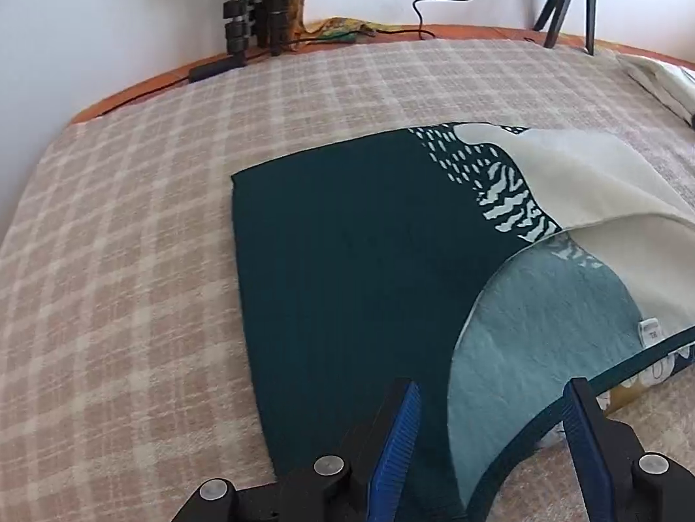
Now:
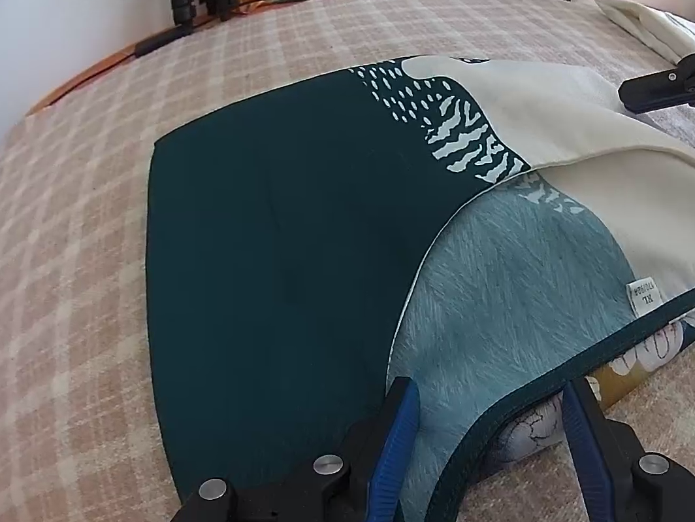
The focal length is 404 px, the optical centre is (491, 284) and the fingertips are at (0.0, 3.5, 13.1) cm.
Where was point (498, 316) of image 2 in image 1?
[537, 343]
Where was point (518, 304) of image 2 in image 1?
[553, 334]
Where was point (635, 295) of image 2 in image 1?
[643, 331]
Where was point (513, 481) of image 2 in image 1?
[538, 469]
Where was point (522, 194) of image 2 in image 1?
[554, 252]
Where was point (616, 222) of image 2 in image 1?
[629, 274]
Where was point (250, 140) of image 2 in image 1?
[329, 187]
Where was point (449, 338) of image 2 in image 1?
[499, 358]
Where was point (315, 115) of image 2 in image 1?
[385, 170]
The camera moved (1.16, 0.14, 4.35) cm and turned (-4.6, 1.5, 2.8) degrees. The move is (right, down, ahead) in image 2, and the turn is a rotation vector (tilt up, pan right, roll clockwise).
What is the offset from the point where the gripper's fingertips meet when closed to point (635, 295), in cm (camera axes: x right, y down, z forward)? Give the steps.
Match in image 1: (643, 331)
Lens distortion: too large to triangulate
Depth by eye ≈ 13.9 cm
Right of the camera ≈ 5.2 cm
Down from the camera ≈ 0.4 cm
From the fingertips = (right, down, depth) − fingertips = (5.2, 0.4, 13.9) − (0.0, 3.5, 13.1) = (5.2, -3.1, 0.8) cm
Between the fingers? no
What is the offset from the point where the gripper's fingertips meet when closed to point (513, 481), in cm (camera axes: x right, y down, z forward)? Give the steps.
Match in image 1: (538, 469)
Lens distortion: noticeable, but triangulation still works here
Corrected for the turn = (538, 469) rotated by (4.6, -1.5, -2.8) degrees = (534, 428)
Disparity in y = 428 − 481 = -53 px
Pixels from centre = 428 − 284 = 144 px
Depth = (focal length × move down − pixels from centre × move ahead) / disparity = (404 × 0.14 − 144 × 4.35) / (-53) = (56.56 − 626.4) / (-53) = -569.84 / (-53) = 10.8 cm
Right of the camera ≈ 0.6 cm
Down from the camera ≈ 5.8 cm
From the fingertips = (right, down, depth) − fingertips = (0.6, 5.8, 10.8) − (0.0, 3.5, 13.1) = (0.6, 2.3, -2.3) cm
Between the fingers? maybe
